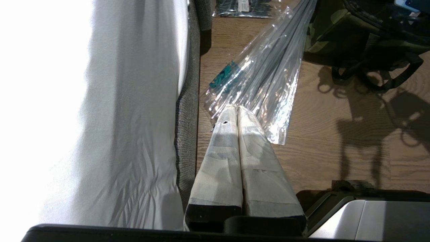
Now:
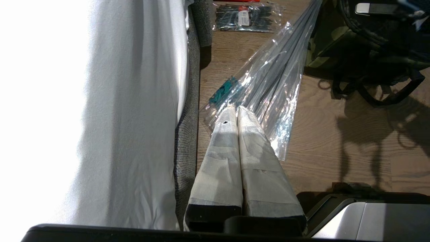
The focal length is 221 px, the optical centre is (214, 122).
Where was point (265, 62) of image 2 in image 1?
[265, 46]
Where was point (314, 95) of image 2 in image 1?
[314, 81]
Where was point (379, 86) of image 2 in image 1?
[378, 71]
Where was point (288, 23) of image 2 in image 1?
[288, 8]
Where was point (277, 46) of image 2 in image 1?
[277, 31]
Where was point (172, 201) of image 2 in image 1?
[173, 170]
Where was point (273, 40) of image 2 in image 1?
[273, 25]
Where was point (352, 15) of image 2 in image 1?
out of view
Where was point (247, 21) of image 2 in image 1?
[246, 7]
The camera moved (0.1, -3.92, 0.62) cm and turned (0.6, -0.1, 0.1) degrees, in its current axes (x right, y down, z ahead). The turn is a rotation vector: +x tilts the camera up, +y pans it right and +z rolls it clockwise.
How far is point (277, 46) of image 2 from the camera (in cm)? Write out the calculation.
Match in image 1: (277, 31)
Lens distortion: small
With the camera's turn undone = (277, 31) rotated by (-0.6, 0.1, -0.1) degrees = (277, 34)
Disparity in y = 34 − 46 = -12 px
Pixels from centre = 34 − 122 = -88 px
Depth = (focal length × move down − pixels from centre × move ahead) / disparity = (221 × (-3.92) − (-88) × 0.62) / (-12) = (-866.32 − (-54.56)) / (-12) = -811.76 / (-12) = 67.6 cm
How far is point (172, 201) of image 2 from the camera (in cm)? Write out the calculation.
Match in image 1: (173, 170)
Lens distortion: small
With the camera's turn undone = (173, 170) rotated by (-0.6, 0.1, -0.1) degrees = (173, 172)
Disparity in y = 172 − 201 = -29 px
Pixels from centre = 172 − 122 = 50 px
Depth = (focal length × move down − pixels from centre × move ahead) / disparity = (221 × (-3.92) − 50 × 0.62) / (-29) = (-866.32 − 31) / (-29) = -897.32 / (-29) = 30.9 cm
